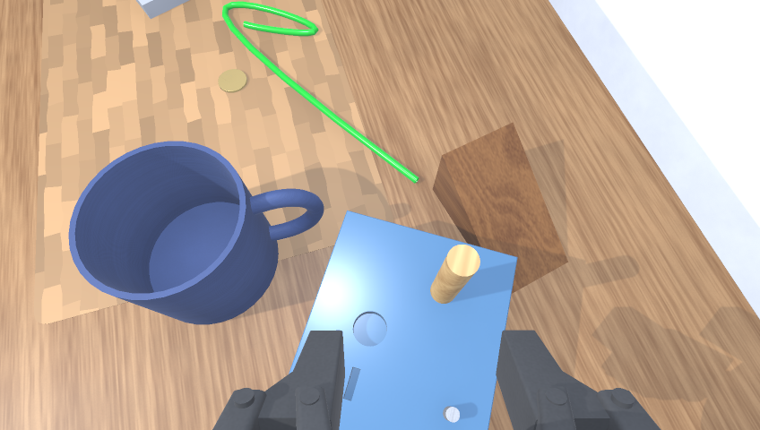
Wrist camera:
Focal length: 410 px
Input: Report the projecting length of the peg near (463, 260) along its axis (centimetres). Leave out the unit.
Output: 5.4
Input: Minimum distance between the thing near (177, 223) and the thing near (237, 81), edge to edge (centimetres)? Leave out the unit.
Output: 9.5
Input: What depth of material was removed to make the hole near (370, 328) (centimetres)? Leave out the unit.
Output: 0.6
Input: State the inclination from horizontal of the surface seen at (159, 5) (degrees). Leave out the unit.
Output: 90
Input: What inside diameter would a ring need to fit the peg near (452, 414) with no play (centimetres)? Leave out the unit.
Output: 0.6
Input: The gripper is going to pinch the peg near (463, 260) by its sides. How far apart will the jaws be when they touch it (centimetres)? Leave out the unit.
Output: 1.3
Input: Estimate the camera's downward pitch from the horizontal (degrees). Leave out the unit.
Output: 67
